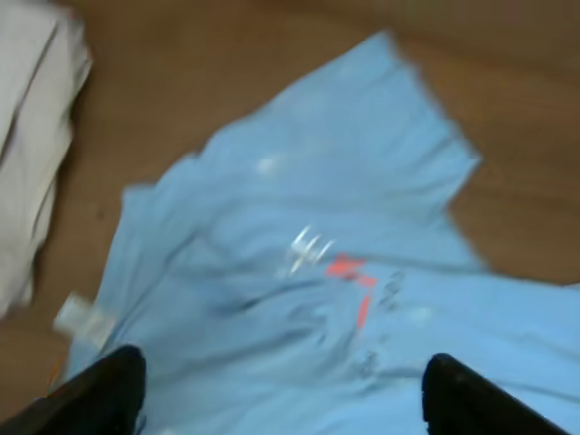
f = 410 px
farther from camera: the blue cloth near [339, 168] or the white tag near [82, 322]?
blue cloth
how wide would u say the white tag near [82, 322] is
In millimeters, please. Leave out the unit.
30
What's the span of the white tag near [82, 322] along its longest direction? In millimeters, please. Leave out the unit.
49
